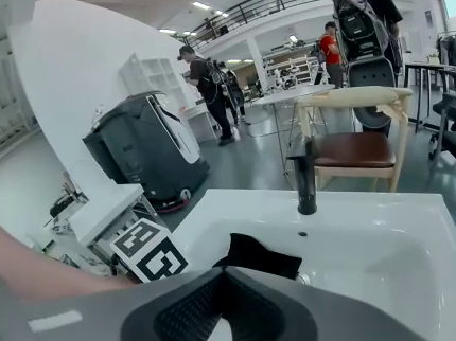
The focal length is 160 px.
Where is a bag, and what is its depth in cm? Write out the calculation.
Location: (260, 253)
Edges: (229, 250), (302, 262)
Span in the image = sqrt((302 - 229)^2 + (262 - 250)^2) = 74 px
True span ≈ 20.1 cm
Distance from the camera = focal length * true span / span in the image = 160 * 20.1 / 74 = 43.5 cm
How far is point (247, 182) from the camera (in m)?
1.50
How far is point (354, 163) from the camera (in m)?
0.49
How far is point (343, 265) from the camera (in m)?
0.31
